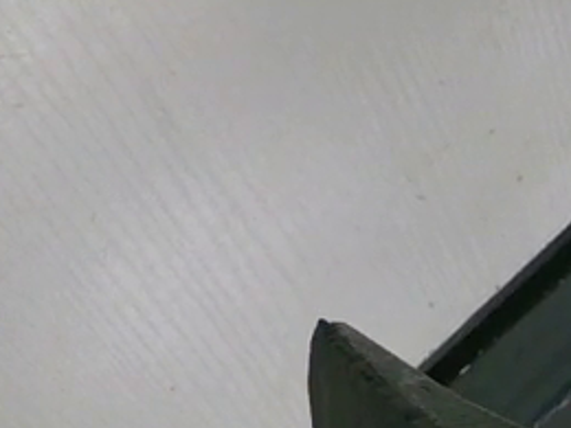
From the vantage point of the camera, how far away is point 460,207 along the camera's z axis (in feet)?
1.208

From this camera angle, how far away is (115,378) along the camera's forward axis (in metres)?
0.303

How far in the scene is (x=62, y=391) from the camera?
0.961ft

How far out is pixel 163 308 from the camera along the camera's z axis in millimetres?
304

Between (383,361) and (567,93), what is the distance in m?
0.277

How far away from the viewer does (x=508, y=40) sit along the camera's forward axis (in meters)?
0.348

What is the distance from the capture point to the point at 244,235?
1.023 ft

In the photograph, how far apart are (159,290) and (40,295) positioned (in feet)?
0.134

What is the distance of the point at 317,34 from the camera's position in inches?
11.71

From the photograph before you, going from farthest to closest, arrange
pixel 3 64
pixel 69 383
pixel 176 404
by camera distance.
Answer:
1. pixel 176 404
2. pixel 69 383
3. pixel 3 64

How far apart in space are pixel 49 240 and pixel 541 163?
0.661 feet

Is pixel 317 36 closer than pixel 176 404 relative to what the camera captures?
Yes

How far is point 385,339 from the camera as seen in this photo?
374 millimetres

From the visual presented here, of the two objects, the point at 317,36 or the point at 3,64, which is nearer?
the point at 3,64

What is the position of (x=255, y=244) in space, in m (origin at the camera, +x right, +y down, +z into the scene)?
(-0.011, 0.010, 0.316)

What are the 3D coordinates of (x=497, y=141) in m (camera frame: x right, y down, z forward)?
(0.074, -0.026, 0.366)

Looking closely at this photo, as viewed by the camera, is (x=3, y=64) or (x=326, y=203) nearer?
(x=3, y=64)

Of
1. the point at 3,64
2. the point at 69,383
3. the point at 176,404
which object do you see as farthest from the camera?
the point at 176,404

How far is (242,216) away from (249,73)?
0.047 metres

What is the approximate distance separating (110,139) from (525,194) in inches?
7.22

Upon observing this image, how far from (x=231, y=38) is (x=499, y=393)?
0.229 meters

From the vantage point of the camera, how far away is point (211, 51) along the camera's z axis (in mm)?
277

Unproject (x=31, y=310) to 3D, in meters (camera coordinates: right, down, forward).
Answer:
(-0.075, 0.029, 0.274)
